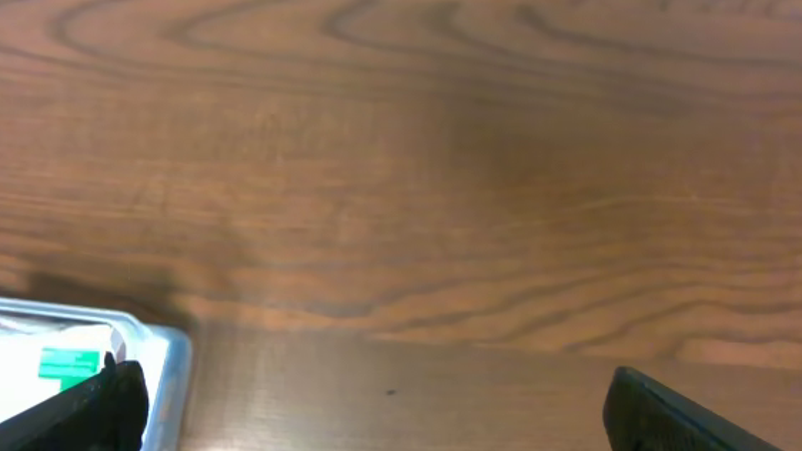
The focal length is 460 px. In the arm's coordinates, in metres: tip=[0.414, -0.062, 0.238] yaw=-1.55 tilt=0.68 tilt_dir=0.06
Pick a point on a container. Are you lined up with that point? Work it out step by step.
Container: pixel (159, 347)
Going straight down, the gripper lands at: (388, 365)
Gap right in the image ≈ -0.158 m
Gap up in the image ≈ 0.010 m
Image right, in the arm's axes = (cos(yaw), sin(yaw)) = (cos(-1.55), sin(-1.55)) = (0.021, -1.000)
Image up, in the arm's axes = (-sin(yaw), cos(yaw)) = (1.000, 0.021)
Move = gap right * image right + gap up * image up = -0.158 * (0.021, -1.000) + 0.010 * (1.000, 0.021) = (0.007, 0.158) m
Target = tip + move = (0.414, -0.062) + (0.007, 0.158) = (0.421, 0.096) m
Distance to move = sqrt(0.007^2 + 0.158^2) = 0.158 m
Lined up (within 0.02 m)? 0.158 >= 0.02, so no
